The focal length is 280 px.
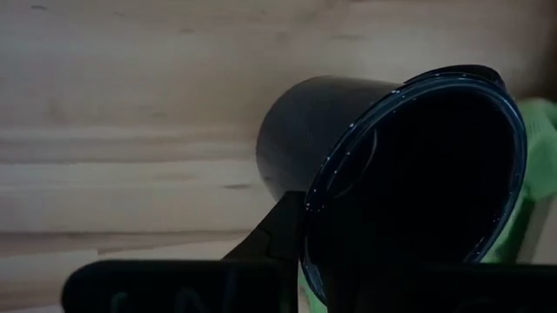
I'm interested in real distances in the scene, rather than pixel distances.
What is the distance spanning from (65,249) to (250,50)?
0.203 m

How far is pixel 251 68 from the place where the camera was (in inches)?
7.87

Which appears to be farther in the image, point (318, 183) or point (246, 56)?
point (246, 56)

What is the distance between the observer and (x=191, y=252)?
0.235 meters

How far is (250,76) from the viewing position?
0.201 metres

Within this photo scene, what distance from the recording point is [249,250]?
63 mm

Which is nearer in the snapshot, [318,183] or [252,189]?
[318,183]

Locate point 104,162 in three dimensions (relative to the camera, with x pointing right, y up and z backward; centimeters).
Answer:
(-12.5, -0.2, -20.0)

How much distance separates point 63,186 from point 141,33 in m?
0.121

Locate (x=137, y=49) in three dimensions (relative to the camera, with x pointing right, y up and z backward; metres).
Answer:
(-0.093, 0.072, -0.183)

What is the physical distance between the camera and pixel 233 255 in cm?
6.0

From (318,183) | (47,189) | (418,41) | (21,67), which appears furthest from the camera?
(418,41)

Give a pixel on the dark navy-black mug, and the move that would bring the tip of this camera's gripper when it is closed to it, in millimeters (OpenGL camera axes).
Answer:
[409,175], offset (67, 10, -57)

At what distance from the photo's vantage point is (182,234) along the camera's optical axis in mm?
228

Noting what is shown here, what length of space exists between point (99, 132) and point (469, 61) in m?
0.294

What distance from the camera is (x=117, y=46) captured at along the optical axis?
18.0 centimetres

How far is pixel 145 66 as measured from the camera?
187 mm
